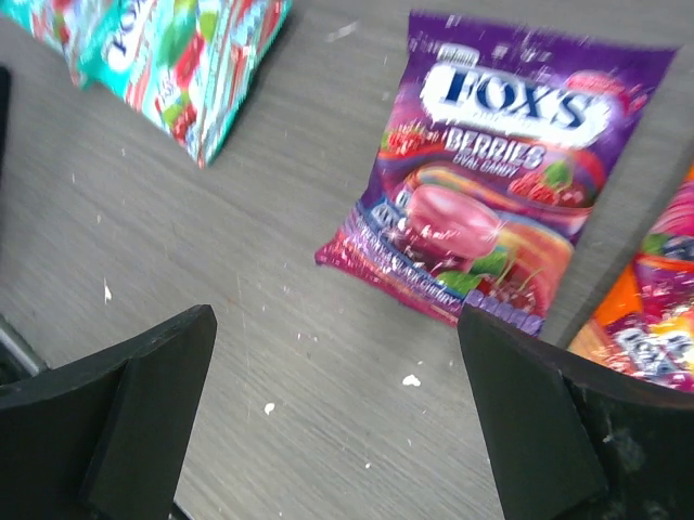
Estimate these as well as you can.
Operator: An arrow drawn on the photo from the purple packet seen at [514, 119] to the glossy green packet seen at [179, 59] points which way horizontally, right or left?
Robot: Left
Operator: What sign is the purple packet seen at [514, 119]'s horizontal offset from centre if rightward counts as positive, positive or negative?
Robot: Positive
